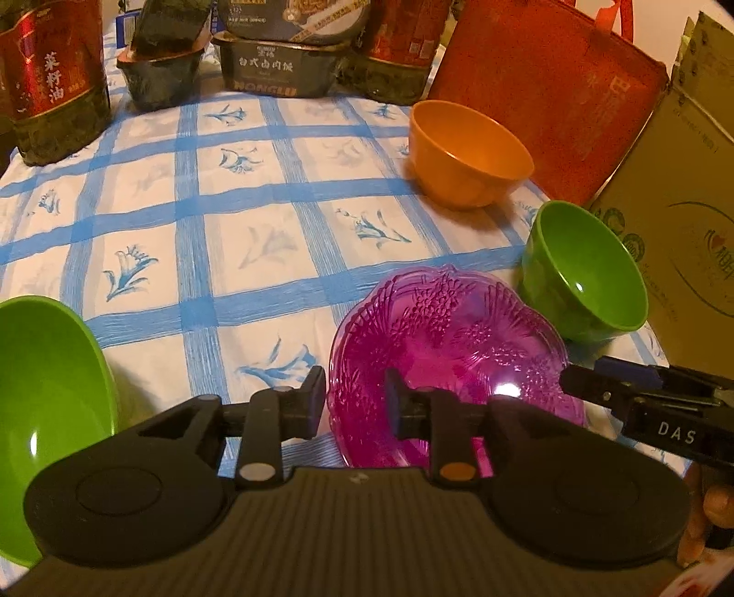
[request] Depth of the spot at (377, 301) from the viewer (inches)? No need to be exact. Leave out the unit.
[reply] 8
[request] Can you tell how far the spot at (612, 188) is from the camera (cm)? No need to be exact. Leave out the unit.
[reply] 38
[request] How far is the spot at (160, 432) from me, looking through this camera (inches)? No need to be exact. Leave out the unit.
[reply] 3
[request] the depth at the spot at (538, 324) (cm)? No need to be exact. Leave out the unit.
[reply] 23
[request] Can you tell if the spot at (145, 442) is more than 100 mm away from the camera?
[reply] No.
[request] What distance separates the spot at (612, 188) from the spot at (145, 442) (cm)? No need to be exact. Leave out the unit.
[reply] 55
